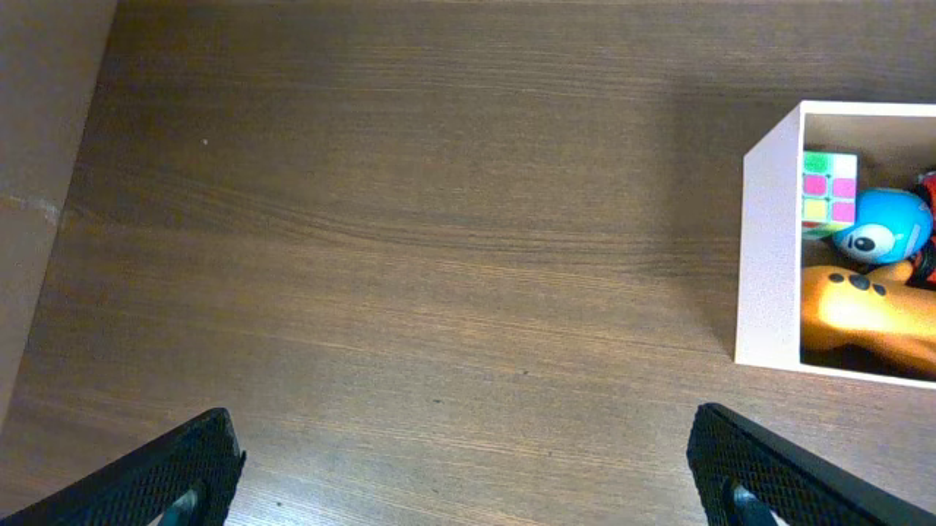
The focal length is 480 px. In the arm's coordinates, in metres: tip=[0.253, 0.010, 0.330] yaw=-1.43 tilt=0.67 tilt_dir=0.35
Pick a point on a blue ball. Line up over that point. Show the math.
Blue ball: pixel (888, 233)
Spot straight below the gripper: (529, 375)
Gap right in the image ≈ 0.270 m
Gap up in the image ≈ 0.108 m
Image right, in the arm's axes = (cos(yaw), sin(yaw)) = (cos(-1.43), sin(-1.43)) = (0.140, -0.990)
Image up, in the arm's axes = (-sin(yaw), cos(yaw)) = (0.990, 0.140)
Move = gap right * image right + gap up * image up = 0.270 * (0.140, -0.990) + 0.108 * (0.990, 0.140) = (0.145, -0.252) m
Goal = tip + move = (0.253, 0.010) + (0.145, -0.252) = (0.398, -0.242) m
Length of the move = sqrt(0.145^2 + (-0.252)^2) = 0.291 m
Lined up before the move (within 0.02 m)? 0.291 >= 0.02, so no
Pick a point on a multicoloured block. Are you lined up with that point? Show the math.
Multicoloured block: pixel (829, 168)
Spot straight below the gripper: (529, 375)
Gap right in the image ≈ 0.235 m
Gap up in the image ≈ 0.159 m
Image right, in the arm's axes = (cos(yaw), sin(yaw)) = (cos(-1.43), sin(-1.43)) = (0.140, -0.990)
Image up, in the arm's axes = (-sin(yaw), cos(yaw)) = (0.990, 0.140)
Move = gap right * image right + gap up * image up = 0.235 * (0.140, -0.990) + 0.159 * (0.990, 0.140) = (0.190, -0.210) m
Goal = tip + move = (0.253, 0.010) + (0.190, -0.210) = (0.443, -0.200) m
Length of the move = sqrt(0.190^2 + (-0.210)^2) = 0.283 m
Lined up (within 0.02 m)? 0.283 >= 0.02, so no
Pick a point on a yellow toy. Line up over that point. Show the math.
Yellow toy: pixel (869, 313)
Spot straight below the gripper: (529, 375)
Gap right in the image ≈ 0.242 m
Gap up in the image ≈ 0.048 m
Image right, in the arm's axes = (cos(yaw), sin(yaw)) = (cos(-1.43), sin(-1.43)) = (0.140, -0.990)
Image up, in the arm's axes = (-sin(yaw), cos(yaw)) = (0.990, 0.140)
Move = gap right * image right + gap up * image up = 0.242 * (0.140, -0.990) + 0.048 * (0.990, 0.140) = (0.081, -0.233) m
Goal = tip + move = (0.253, 0.010) + (0.081, -0.233) = (0.334, -0.223) m
Length of the move = sqrt(0.081^2 + (-0.233)^2) = 0.247 m
Lined up before the move (within 0.02 m)? 0.247 >= 0.02, so no
